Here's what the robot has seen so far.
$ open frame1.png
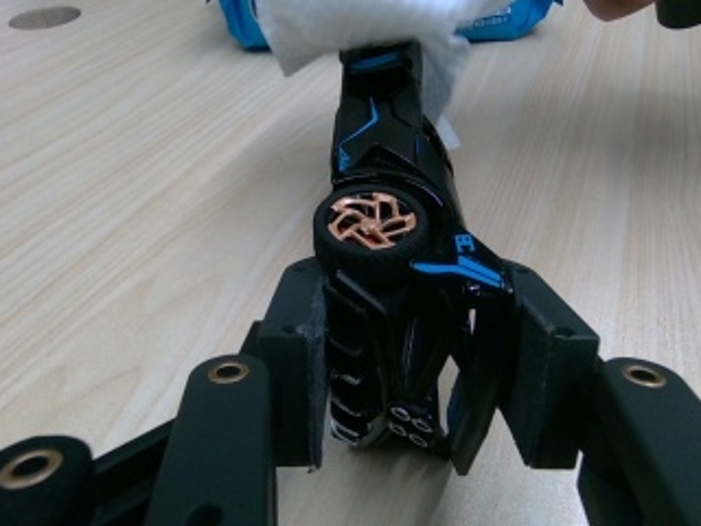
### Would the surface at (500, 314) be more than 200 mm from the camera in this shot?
No

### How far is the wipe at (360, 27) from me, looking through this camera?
144 mm

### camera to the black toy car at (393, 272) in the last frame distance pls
84 mm

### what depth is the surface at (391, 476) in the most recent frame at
120 mm

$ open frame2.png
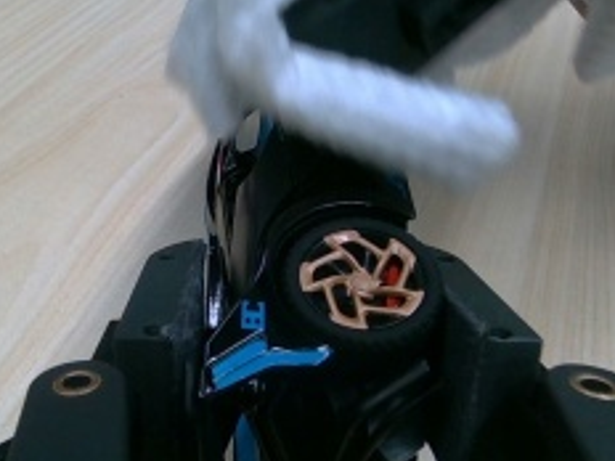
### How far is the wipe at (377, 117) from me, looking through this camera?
75 mm

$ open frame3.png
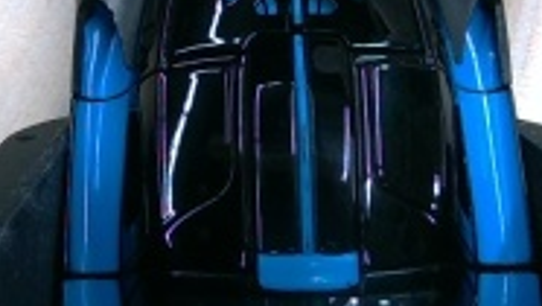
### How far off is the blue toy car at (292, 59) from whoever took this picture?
75 mm

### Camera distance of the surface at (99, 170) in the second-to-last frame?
182 mm

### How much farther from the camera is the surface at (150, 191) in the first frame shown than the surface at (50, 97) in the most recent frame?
94 mm

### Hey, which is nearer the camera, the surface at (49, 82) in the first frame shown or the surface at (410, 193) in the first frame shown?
The surface at (410, 193) in the first frame shown

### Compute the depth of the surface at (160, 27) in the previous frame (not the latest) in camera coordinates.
242 mm

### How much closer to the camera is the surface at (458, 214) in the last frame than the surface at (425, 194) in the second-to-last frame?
109 mm

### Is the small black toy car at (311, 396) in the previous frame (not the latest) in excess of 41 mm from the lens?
Yes

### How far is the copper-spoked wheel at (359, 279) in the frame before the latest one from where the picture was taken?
81 mm

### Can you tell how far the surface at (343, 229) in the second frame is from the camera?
84 mm

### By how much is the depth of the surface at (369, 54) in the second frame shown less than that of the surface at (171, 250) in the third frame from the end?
94 mm

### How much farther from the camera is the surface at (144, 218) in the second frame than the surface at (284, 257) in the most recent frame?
97 mm

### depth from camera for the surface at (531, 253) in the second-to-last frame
175 mm

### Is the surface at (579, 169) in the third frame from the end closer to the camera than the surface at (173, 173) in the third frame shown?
No

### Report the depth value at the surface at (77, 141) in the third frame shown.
79 mm

